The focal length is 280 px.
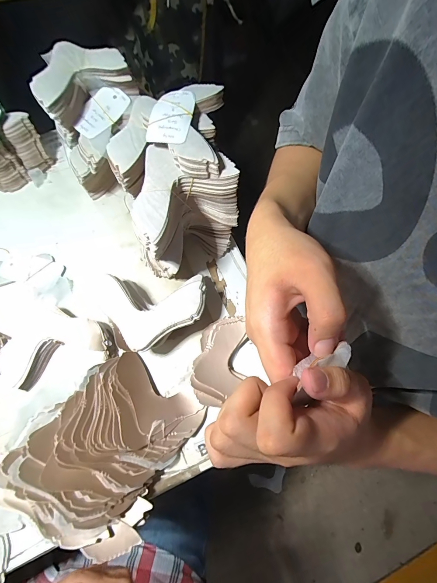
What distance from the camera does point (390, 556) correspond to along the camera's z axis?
107.4 centimetres

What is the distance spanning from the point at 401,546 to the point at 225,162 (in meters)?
1.568

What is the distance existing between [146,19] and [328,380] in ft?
3.358

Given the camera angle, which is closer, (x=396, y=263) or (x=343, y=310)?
(x=343, y=310)

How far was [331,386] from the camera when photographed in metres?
0.161

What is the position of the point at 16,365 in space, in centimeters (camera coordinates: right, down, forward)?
(-30.2, 11.3, 43.7)

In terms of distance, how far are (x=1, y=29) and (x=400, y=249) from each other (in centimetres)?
88.0

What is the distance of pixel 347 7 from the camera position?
22.9cm

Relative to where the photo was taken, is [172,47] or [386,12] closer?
[386,12]

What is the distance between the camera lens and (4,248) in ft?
1.745

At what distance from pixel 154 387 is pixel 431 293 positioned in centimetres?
38.0

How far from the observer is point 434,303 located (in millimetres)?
199

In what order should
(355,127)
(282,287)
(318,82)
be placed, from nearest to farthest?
1. (282,287)
2. (355,127)
3. (318,82)

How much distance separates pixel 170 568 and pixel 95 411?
0.377 m

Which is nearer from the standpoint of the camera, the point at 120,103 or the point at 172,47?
the point at 120,103

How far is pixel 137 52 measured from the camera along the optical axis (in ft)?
2.922

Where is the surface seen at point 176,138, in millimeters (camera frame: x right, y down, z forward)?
(-51, -186, 357)

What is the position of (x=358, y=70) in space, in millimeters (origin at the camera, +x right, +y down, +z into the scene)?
(107, -166, 216)

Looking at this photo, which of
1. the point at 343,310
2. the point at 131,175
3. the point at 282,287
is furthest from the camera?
the point at 131,175

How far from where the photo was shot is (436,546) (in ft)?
3.500

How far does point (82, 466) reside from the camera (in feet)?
1.141

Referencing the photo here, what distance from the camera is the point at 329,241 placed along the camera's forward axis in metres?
0.267

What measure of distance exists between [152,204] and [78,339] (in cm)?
24.9
